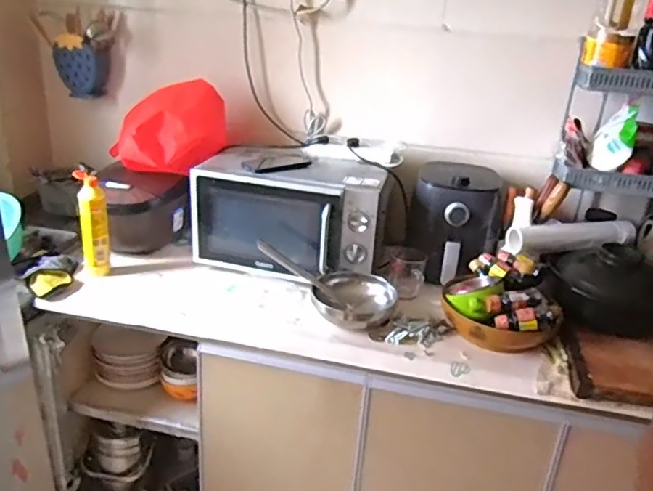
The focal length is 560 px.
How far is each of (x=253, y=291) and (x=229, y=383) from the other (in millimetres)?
219

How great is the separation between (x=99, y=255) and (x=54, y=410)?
393mm

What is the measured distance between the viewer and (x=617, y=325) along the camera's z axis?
3.576ft

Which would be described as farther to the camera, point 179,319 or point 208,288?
point 208,288

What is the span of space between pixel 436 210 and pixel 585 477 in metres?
0.627

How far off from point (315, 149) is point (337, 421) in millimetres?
669

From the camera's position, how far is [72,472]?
139.2cm

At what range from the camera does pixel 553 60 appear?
138.3cm

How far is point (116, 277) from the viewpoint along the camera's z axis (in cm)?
132.1

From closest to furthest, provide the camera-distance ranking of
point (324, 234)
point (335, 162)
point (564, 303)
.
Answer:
1. point (564, 303)
2. point (324, 234)
3. point (335, 162)

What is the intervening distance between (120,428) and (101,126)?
2.798 feet

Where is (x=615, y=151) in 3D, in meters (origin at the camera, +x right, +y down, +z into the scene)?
(0.616, -0.200, 1.208)

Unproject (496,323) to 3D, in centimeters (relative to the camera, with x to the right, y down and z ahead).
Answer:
(32.8, 15.0, 109.2)

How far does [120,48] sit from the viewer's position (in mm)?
1595

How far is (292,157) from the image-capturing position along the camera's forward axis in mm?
1383

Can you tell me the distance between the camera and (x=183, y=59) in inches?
65.22

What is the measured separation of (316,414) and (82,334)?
23.82 inches

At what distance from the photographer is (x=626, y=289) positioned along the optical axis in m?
1.085

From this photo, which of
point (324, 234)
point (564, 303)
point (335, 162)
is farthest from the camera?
point (335, 162)

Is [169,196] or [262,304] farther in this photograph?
[169,196]

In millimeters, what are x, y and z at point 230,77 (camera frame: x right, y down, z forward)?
(-293, -512, 1710)

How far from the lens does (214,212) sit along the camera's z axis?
132.3 centimetres

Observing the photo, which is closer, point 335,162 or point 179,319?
point 179,319
